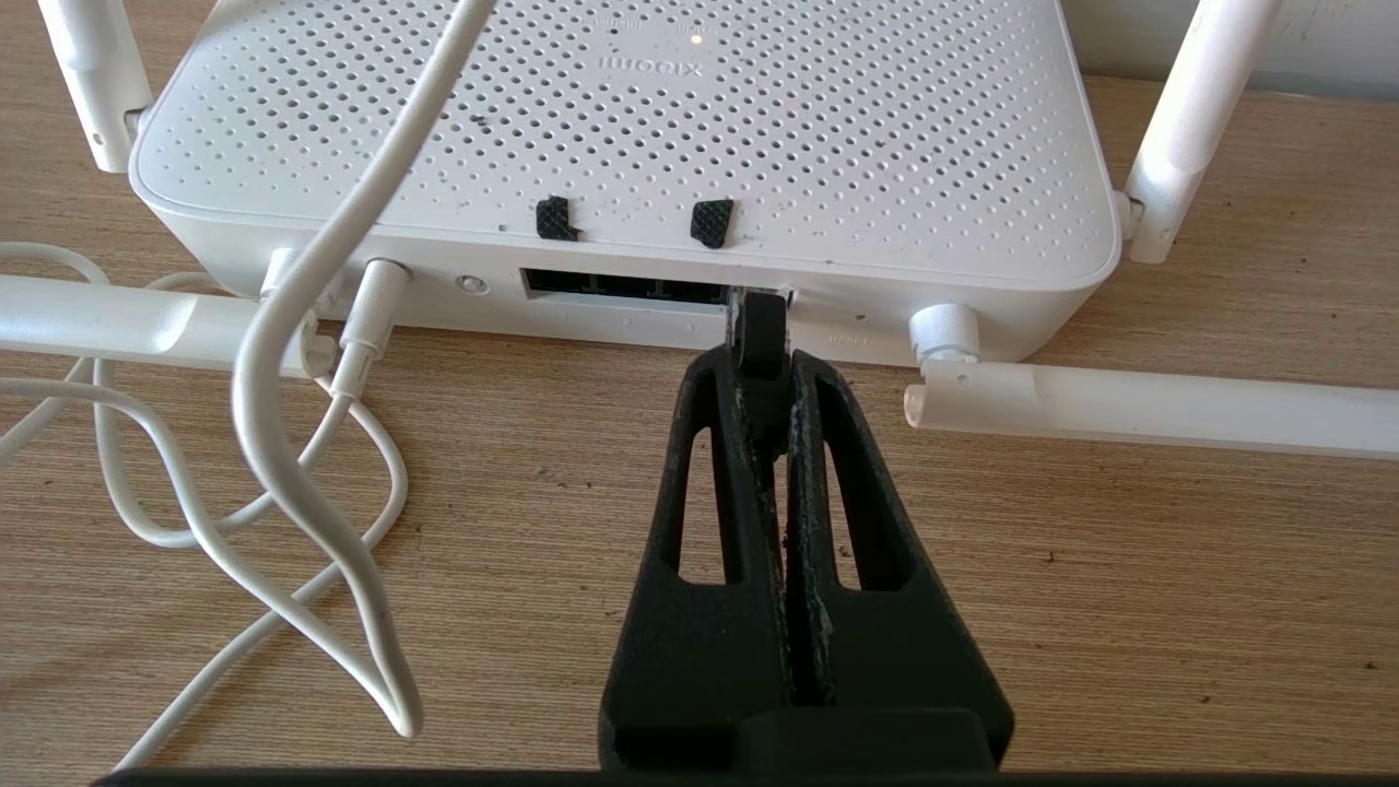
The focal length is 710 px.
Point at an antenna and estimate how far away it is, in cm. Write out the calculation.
Pixel: (1226, 36)
Edges: (1156, 109), (1221, 136)
Apparent size = sqrt((1221 - 1156)**2 + (136 - 109)**2) = 70 px
Physical size ~ 1.6 cm
Distance = focal length * physical size / apparent size = 710 * 1.6 / 70 = 16.2 cm
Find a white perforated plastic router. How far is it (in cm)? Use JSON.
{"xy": [881, 121], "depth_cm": 17.6}
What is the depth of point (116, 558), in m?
0.160
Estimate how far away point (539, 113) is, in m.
0.175
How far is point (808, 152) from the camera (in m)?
0.171
